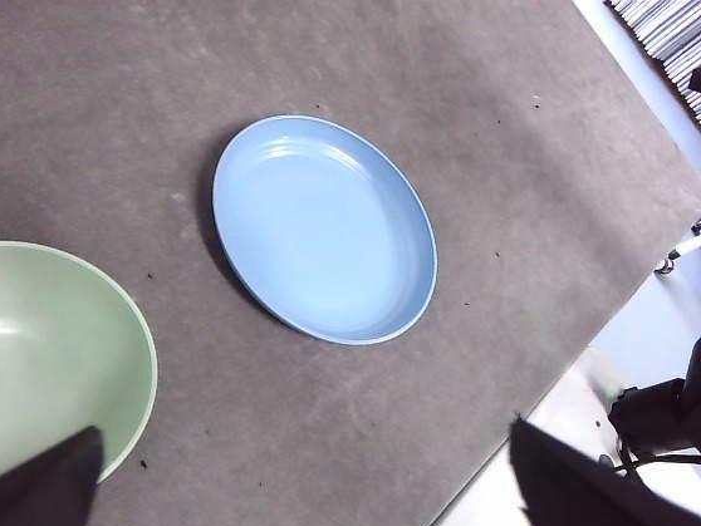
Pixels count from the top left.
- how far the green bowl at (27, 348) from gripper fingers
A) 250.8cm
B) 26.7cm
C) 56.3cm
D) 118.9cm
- B
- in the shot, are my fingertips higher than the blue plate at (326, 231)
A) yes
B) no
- B
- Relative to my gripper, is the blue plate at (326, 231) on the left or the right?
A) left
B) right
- B
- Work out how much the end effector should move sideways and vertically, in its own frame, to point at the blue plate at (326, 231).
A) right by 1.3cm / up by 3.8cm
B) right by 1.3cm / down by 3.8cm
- B
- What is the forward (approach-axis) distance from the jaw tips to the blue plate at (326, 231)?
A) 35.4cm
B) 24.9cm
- A
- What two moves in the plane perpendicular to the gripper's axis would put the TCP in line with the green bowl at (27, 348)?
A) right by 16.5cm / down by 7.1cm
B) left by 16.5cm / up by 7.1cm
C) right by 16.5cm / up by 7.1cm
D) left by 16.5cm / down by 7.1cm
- D
